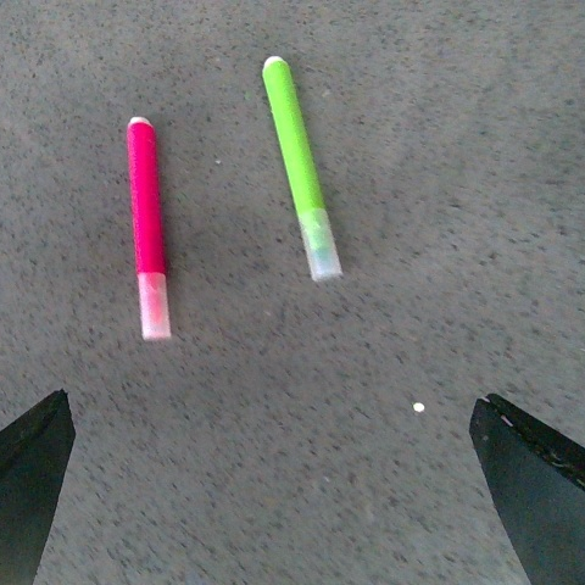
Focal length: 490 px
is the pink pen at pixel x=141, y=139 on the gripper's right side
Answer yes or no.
No.
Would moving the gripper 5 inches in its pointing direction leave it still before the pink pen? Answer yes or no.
Yes.
